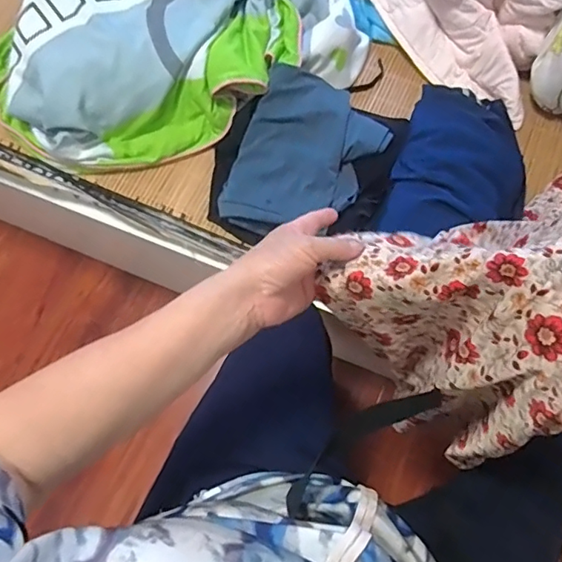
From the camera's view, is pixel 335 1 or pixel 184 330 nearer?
pixel 184 330

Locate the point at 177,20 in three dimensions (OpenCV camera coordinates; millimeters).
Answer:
(-146, -379, 775)

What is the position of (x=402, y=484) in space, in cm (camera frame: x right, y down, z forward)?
(14.5, 24.0, 60.5)

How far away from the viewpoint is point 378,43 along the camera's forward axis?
0.862 m

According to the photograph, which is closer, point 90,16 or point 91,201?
point 90,16

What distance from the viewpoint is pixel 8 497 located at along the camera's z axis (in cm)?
32.9

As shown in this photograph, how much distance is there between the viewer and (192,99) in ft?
2.639

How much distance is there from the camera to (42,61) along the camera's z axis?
2.479ft

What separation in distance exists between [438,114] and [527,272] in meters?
0.475

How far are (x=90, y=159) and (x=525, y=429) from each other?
0.698m

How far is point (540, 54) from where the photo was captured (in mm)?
750

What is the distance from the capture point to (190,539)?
0.318m

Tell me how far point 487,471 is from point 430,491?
0.077m

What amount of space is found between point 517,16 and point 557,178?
0.848ft

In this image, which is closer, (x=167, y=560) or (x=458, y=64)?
(x=167, y=560)

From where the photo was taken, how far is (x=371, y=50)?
0.862 meters

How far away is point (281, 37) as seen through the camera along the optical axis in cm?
78.8

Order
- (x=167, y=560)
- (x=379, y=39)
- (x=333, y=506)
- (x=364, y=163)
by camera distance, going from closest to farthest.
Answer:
1. (x=167, y=560)
2. (x=333, y=506)
3. (x=364, y=163)
4. (x=379, y=39)

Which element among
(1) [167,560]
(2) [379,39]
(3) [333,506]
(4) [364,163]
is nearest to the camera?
(1) [167,560]

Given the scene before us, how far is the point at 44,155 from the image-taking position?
84.2 centimetres

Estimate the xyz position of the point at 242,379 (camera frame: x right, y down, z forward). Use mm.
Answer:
(-45, 122, 654)

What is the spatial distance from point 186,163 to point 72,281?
1.921 ft

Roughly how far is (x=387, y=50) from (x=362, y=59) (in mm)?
49
